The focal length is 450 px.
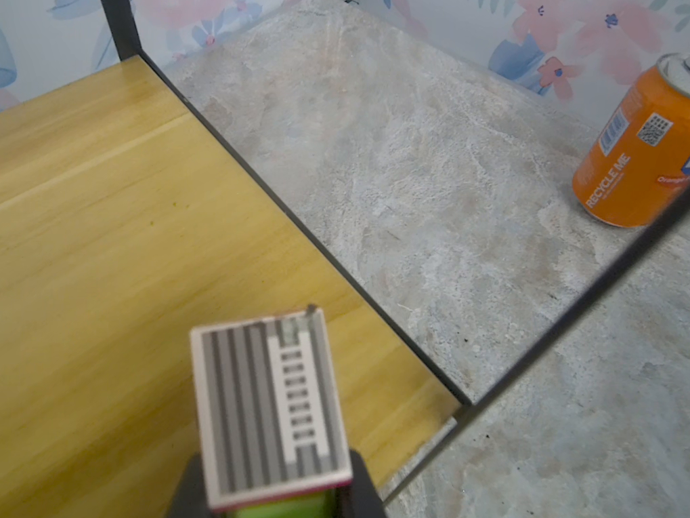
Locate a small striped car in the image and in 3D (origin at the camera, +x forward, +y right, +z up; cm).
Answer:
[267,405], at (7.9, -1.4, -2.3)

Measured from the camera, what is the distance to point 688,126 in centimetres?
32.6

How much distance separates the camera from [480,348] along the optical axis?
1.124ft

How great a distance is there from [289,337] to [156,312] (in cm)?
7.2

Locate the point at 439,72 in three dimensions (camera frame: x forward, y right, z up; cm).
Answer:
(50.6, 9.9, 19.2)

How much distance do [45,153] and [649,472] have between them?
0.367 meters

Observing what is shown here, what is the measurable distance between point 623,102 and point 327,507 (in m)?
0.368

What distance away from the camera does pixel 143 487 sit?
11.1 cm

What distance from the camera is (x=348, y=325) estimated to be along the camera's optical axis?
142 millimetres

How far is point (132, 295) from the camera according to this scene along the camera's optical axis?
13.7 cm

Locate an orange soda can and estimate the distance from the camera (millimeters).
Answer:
(657, 137), 339 millimeters

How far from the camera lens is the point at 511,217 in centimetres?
40.8

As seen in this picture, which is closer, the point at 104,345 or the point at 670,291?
the point at 104,345

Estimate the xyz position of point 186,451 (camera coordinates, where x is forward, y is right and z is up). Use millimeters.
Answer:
(117, -42, -46)

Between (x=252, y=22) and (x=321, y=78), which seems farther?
(x=252, y=22)

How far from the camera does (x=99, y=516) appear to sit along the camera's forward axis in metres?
0.107

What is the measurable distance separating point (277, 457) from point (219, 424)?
0.43 inches

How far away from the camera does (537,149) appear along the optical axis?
45.5 centimetres

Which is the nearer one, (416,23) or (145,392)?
(145,392)
